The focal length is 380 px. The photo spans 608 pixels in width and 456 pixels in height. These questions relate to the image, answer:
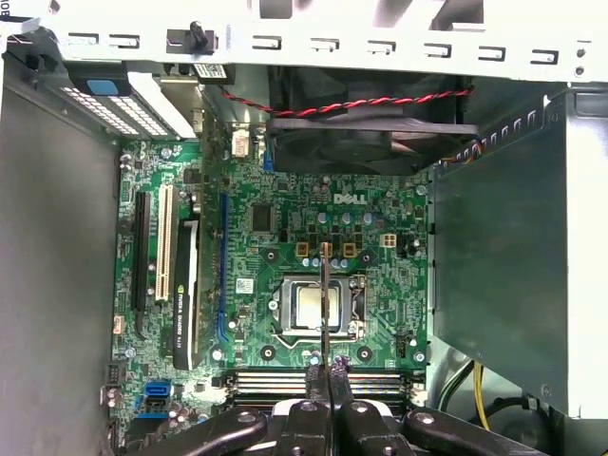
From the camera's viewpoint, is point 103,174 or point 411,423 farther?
point 103,174

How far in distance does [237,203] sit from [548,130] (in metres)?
0.207

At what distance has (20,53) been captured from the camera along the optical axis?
16.6 cm

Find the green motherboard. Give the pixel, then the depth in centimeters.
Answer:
(276,218), 29.7 centimeters

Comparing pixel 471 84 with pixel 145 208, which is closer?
pixel 471 84

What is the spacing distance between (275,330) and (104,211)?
0.510 ft

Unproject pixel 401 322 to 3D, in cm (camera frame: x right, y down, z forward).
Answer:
(7.8, 7.0, 29.7)

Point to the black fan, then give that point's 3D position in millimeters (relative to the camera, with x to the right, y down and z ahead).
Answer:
(370, 128), at (28, -43, 156)

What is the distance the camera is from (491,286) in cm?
21.9

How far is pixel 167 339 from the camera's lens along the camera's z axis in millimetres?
288

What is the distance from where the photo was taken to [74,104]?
0.222 meters

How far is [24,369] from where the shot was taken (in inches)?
7.79

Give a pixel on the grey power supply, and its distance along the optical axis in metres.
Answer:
[503, 275], 0.207 metres

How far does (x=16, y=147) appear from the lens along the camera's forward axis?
19.0 centimetres

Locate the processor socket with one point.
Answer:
(318, 306)

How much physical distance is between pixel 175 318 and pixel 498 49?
0.686 feet

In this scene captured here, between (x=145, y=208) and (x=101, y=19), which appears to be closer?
(x=101, y=19)

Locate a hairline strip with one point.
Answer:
(323, 286)

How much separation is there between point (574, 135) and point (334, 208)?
0.167 meters

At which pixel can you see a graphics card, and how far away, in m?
(185, 286), 0.222 m

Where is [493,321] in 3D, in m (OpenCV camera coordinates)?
(0.110, 0.051, 0.216)

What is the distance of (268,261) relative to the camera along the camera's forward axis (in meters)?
0.295

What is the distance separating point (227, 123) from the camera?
0.854 feet
